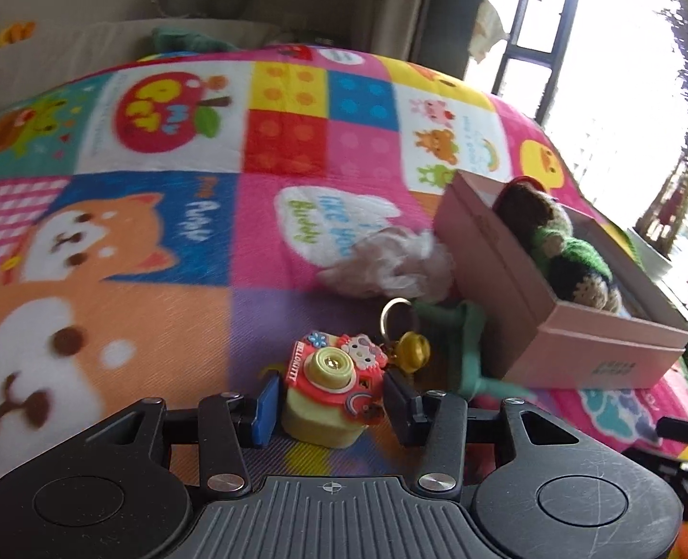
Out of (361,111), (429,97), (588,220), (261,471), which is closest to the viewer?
(261,471)

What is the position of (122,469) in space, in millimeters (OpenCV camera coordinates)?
(-45, 39, 56)

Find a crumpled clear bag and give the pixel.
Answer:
(392,263)

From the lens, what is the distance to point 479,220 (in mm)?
257

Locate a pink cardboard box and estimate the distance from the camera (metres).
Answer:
(521, 321), 0.188 metres

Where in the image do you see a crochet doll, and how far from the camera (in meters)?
(565,249), 0.188 meters

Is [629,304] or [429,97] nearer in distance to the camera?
[629,304]

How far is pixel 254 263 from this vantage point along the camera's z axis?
24.4 centimetres

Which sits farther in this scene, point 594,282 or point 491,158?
point 491,158

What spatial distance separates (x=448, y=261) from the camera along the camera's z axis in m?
0.236

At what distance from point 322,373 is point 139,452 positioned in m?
0.078

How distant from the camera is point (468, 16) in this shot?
870 mm

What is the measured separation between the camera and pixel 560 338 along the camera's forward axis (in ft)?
0.574

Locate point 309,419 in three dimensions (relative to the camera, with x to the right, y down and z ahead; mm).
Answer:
(-12, 52, 125)

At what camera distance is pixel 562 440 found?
2.81 inches

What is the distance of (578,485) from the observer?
0.052 meters

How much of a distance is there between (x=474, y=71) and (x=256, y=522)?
3.942 m

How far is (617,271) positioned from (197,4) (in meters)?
1.272

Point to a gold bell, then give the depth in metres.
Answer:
(413,349), 0.176 metres

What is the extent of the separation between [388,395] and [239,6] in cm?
125.5

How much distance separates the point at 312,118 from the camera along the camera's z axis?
0.411m
